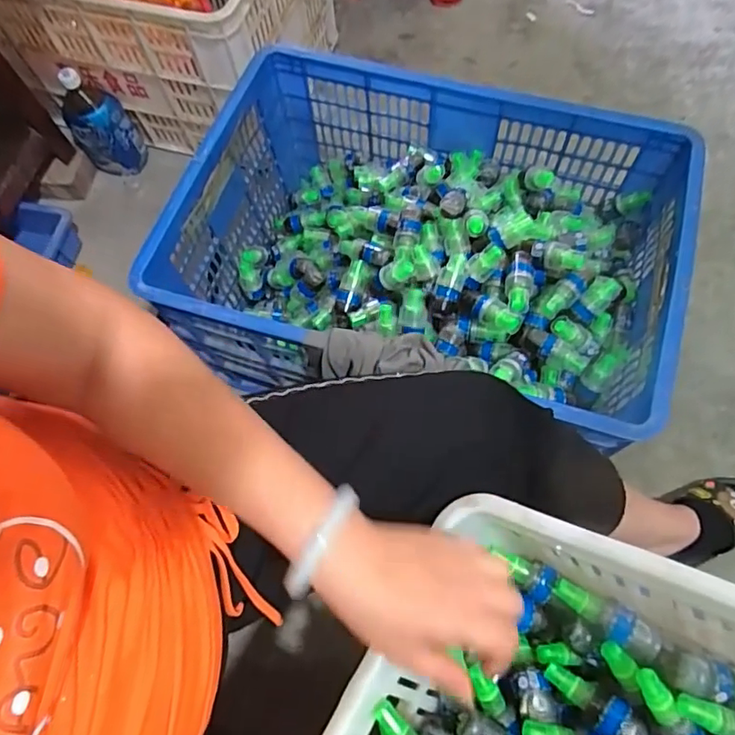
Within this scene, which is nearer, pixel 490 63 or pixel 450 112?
pixel 450 112

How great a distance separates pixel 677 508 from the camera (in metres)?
0.684

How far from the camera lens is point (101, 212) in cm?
108.7

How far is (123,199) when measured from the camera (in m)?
1.074

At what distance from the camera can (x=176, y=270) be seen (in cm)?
70.5

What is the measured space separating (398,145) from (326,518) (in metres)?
0.678

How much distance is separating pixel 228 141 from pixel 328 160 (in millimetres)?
246

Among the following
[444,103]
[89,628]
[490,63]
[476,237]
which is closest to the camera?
[89,628]

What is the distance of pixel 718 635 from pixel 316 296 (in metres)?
0.576

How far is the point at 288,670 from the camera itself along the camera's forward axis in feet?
2.448

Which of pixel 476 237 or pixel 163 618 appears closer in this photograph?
pixel 163 618

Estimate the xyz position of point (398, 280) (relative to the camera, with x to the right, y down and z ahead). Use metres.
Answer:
(0.039, -0.108, 0.663)

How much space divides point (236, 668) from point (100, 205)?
0.884 meters

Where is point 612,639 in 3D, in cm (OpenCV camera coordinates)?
(18.3, 20.3, 39.9)

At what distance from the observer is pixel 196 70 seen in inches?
34.55

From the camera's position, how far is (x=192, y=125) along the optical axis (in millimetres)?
1014

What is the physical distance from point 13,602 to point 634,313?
71.3 cm

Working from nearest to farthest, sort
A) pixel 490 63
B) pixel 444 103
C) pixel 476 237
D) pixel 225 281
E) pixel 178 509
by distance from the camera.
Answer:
pixel 178 509
pixel 476 237
pixel 444 103
pixel 225 281
pixel 490 63

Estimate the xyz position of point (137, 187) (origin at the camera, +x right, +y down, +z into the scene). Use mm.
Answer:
(-464, -363, 1088)

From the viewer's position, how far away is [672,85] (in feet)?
3.552

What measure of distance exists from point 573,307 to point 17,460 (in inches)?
23.16

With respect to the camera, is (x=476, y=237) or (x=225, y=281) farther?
(x=225, y=281)

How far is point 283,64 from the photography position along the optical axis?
764 millimetres
